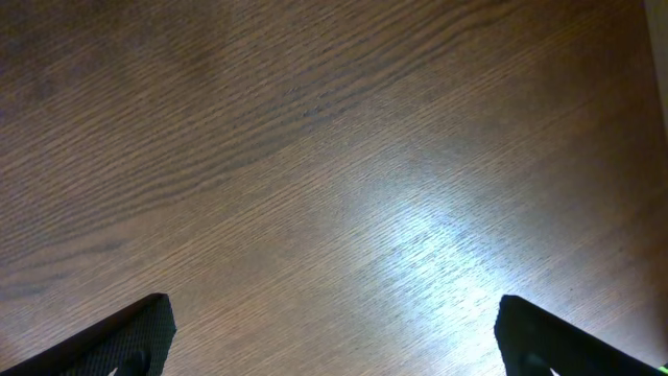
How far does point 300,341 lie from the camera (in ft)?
0.813

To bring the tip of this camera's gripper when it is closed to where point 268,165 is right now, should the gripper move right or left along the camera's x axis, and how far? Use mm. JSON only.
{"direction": "left", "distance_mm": 38}

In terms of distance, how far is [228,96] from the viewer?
0.636 ft

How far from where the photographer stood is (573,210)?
0.867 ft

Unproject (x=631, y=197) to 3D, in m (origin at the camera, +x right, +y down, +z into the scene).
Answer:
(0.245, 0.009, 0.273)

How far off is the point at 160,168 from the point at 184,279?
7.4 cm

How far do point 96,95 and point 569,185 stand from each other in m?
0.322

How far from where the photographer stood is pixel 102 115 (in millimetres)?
184

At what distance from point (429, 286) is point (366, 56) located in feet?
0.563

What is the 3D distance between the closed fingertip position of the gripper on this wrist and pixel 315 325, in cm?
16.6

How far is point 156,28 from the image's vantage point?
0.178 meters

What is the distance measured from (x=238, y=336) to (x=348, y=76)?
191 mm

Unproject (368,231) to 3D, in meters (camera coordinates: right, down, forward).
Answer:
(0.026, 0.031, 0.234)

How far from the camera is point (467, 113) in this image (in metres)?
0.225

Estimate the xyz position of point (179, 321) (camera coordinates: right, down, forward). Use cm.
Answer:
(-10.2, 9.0, 22.5)

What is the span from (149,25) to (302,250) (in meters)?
0.157

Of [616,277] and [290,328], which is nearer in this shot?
[290,328]

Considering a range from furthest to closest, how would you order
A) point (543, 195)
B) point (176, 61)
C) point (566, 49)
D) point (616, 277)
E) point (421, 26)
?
point (616, 277)
point (543, 195)
point (566, 49)
point (421, 26)
point (176, 61)

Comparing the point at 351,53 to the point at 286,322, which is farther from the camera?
the point at 286,322

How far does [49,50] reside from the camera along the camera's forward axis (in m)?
0.171

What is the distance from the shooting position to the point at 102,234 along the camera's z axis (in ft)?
0.659

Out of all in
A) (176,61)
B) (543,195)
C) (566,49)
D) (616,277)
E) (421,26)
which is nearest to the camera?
(176,61)

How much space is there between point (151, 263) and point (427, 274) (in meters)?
0.190

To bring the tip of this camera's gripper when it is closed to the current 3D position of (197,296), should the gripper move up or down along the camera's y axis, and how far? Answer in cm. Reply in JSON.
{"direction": "down", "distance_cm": 3.8}

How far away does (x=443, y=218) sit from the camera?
0.798 feet

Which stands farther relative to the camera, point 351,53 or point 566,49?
point 566,49

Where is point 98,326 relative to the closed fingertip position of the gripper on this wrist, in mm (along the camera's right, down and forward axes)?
(-49, -5, -23)
